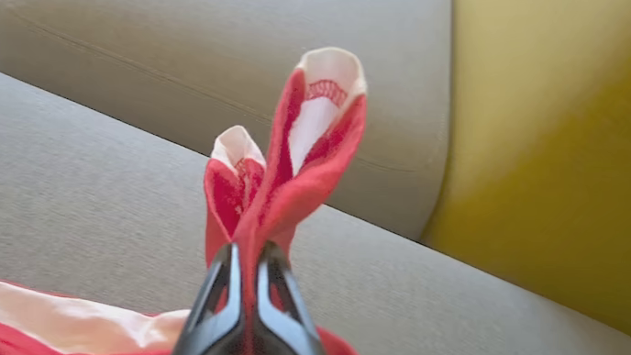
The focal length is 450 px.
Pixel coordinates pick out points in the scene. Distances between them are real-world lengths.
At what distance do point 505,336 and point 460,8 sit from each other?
24.33 inches

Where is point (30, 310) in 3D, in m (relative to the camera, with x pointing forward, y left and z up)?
(0.207, 0.145, -0.068)

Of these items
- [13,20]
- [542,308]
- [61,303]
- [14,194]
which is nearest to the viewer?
[61,303]

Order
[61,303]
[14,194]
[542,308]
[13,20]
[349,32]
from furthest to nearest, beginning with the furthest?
[349,32], [13,20], [542,308], [14,194], [61,303]

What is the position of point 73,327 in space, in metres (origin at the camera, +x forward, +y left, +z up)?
(0.210, 0.123, -0.077)

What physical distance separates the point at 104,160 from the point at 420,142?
1.082 feet

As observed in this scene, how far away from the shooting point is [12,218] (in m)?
0.27

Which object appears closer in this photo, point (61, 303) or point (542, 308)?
point (61, 303)

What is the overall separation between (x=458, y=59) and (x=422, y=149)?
0.22 m

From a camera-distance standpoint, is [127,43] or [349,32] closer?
[127,43]

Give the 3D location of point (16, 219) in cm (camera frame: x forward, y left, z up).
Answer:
(27.5, 20.0, -2.7)

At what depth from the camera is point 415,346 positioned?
28.8 centimetres

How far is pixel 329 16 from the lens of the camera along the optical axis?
0.63 metres

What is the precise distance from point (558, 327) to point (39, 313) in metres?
0.34

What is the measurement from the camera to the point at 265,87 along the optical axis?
19.71 inches

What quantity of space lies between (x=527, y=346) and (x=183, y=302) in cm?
22.9

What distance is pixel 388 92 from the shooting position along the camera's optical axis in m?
0.54

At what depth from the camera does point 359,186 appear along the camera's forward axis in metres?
0.50

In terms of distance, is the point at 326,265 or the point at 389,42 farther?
the point at 389,42

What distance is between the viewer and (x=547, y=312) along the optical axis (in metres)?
0.35

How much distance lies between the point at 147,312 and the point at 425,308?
0.18 m

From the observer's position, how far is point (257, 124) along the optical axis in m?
0.49

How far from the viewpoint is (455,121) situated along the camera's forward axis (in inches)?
22.86
